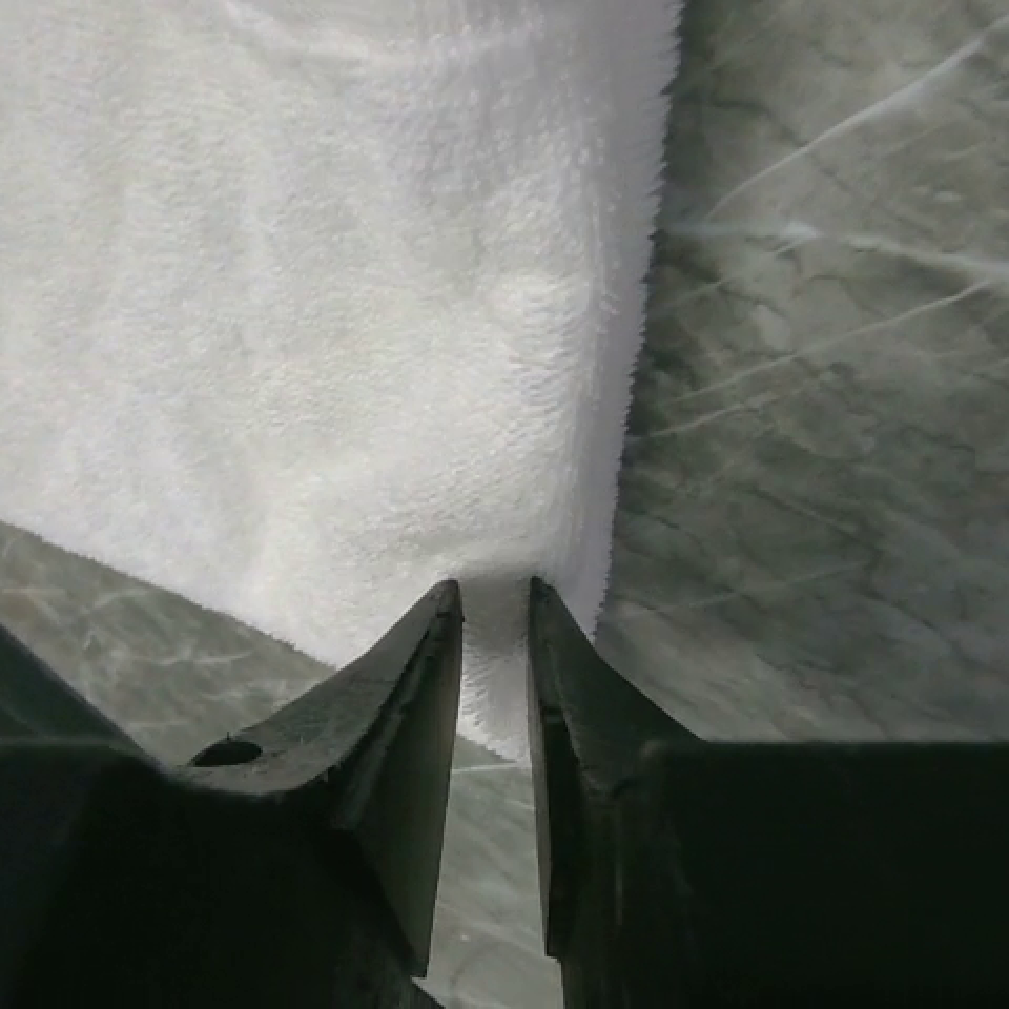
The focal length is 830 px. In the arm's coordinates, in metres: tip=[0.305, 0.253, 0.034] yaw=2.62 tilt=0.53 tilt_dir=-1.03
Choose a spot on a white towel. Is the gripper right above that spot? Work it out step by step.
White towel: pixel (249, 295)
Spot straight below the gripper: (510, 579)
Offset right in the picture ≈ -0.052 m
Offset up in the picture ≈ 0.046 m
Picture right, in the arm's axes = (cos(yaw), sin(yaw)) = (cos(2.62), sin(2.62)) = (-0.867, 0.498)
Picture up, in the arm's axes = (-sin(yaw), cos(yaw)) = (-0.498, -0.867)
Move = offset right × picture right + offset up × picture up = -0.052 × (-0.867, 0.498) + 0.046 × (-0.498, -0.867) = (0.022, -0.066) m
Target = tip + move = (0.305, 0.253) + (0.022, -0.066) = (0.327, 0.187) m
Distance to move = √(0.022² + (-0.066)²) = 0.070 m
Lined up (within 0.02 m)? 0.070 ≥ 0.02, so no
